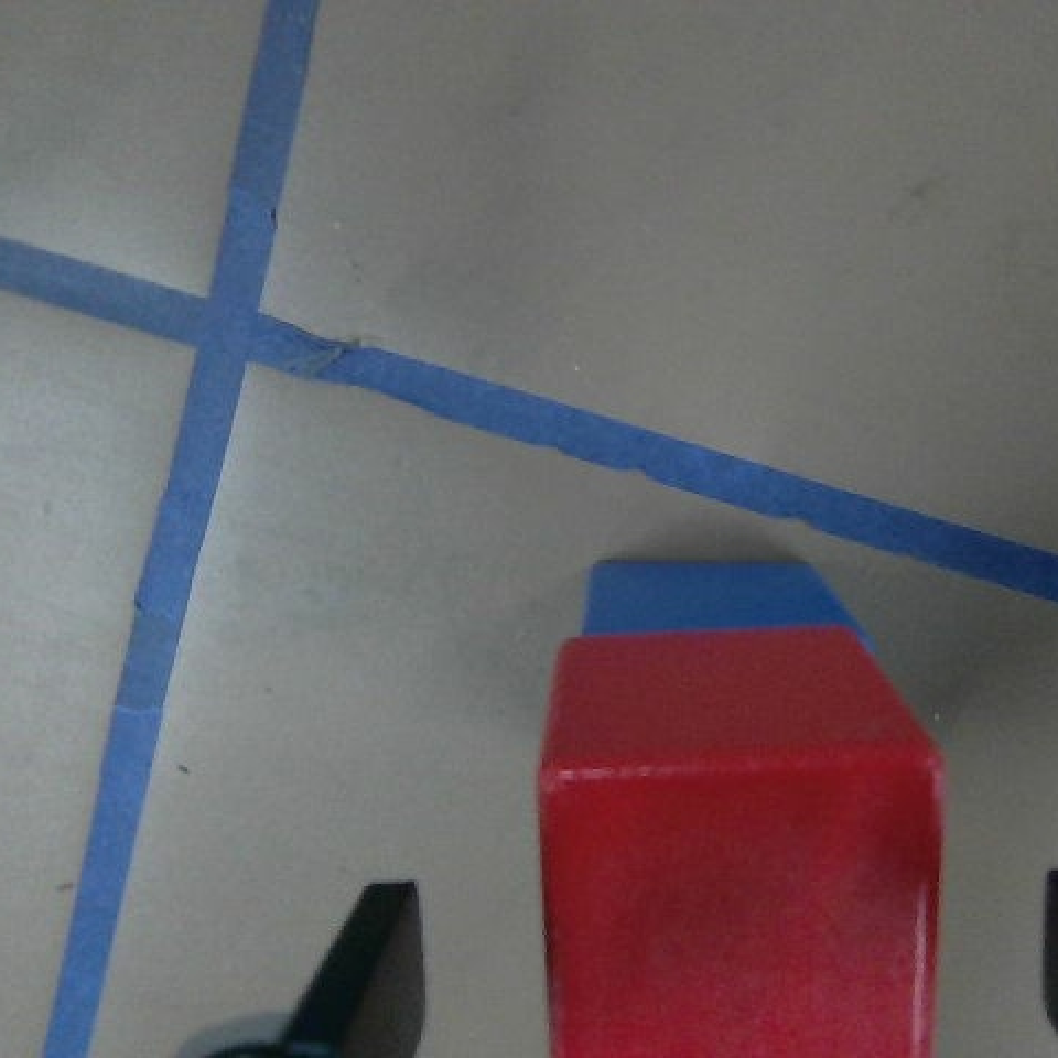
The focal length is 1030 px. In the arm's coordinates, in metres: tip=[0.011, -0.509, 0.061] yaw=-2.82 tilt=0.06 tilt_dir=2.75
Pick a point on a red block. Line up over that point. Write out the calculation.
Red block: at (741, 781)
Going straight down, the gripper lands at: (725, 898)
Offset right in the picture ≈ -0.002 m
Offset up in the picture ≈ 0.033 m
Picture right, in the arm's axes = (cos(yaw), sin(yaw)) = (cos(-2.82), sin(-2.82)) = (-0.949, -0.316)
Picture up, in the arm's axes = (-sin(yaw), cos(yaw)) = (0.316, -0.949)
Move = offset right · picture right + offset up · picture up = -0.002 · (-0.949, -0.316) + 0.033 · (0.316, -0.949) = (0.012, -0.031) m
New position = tip + move = (0.011, -0.509) + (0.012, -0.031) = (0.023, -0.540) m
Length of the move = √(0.012² + (-0.031)²) = 0.033 m
Lined up before the move (within 0.02 m)? 0.033 ≥ 0.02, so no
